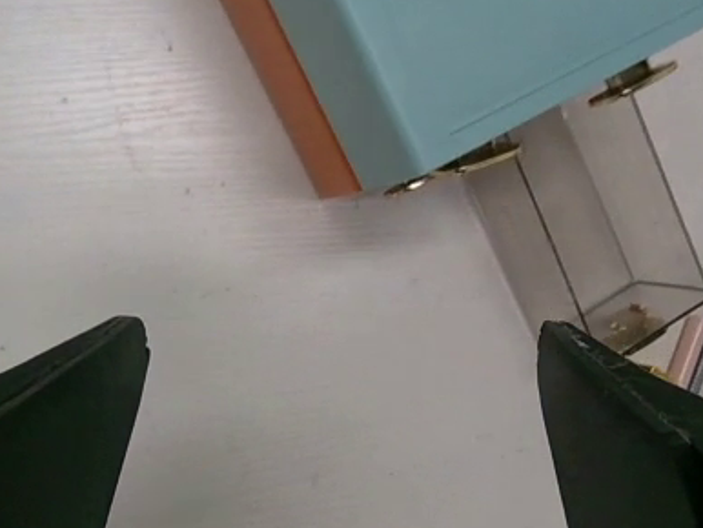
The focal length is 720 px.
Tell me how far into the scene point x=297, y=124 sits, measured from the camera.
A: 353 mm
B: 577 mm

A

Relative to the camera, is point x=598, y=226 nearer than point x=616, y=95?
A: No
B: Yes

A

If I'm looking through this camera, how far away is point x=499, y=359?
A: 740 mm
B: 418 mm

B

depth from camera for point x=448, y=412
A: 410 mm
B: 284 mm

A

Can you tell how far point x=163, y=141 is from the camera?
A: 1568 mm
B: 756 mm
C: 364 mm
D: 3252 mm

C

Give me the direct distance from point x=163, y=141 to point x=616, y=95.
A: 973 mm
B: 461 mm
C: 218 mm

C

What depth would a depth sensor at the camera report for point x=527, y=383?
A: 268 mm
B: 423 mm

B

